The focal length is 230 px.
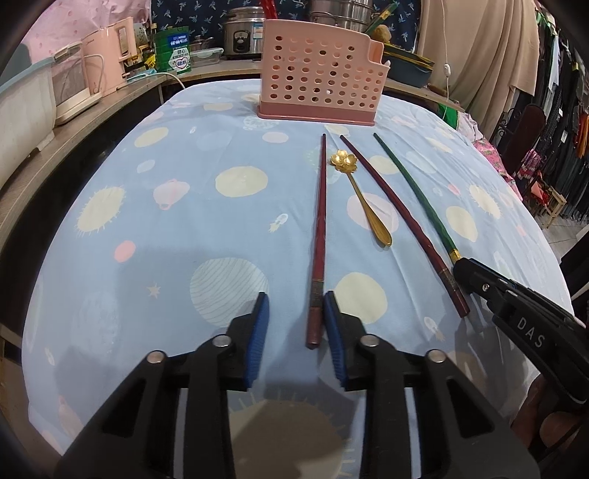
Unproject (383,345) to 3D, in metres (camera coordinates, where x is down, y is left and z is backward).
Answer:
(0.039, -0.032, -0.072)

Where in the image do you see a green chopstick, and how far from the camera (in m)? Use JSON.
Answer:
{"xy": [427, 206], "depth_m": 0.192}

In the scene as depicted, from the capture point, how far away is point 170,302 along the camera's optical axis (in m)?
0.117

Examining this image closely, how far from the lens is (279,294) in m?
0.128

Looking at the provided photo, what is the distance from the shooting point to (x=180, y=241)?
0.144 metres

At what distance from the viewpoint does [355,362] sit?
6.8 cm

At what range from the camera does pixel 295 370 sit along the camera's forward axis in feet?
0.334

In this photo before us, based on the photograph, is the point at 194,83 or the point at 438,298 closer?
the point at 438,298

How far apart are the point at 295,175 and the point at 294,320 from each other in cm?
13.0

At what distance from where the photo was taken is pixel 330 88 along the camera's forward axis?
10.12 inches

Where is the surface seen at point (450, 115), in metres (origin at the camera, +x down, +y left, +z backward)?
(-0.551, -0.692, -0.718)

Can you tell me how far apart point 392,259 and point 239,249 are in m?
0.106

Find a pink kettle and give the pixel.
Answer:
[107,55]

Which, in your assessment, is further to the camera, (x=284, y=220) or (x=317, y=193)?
(x=317, y=193)

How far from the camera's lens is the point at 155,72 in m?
0.485

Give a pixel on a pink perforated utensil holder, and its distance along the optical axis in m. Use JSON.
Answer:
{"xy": [318, 79], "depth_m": 0.247}

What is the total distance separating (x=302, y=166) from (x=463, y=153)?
13.18 inches

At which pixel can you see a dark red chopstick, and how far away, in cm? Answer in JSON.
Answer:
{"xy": [319, 228], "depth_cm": 16.0}

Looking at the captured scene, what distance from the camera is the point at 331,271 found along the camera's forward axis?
0.141m

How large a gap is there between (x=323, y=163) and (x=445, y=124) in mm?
456

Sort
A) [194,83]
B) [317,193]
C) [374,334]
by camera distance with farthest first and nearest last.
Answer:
[194,83], [317,193], [374,334]

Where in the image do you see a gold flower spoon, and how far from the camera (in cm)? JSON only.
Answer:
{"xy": [363, 192], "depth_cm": 19.5}
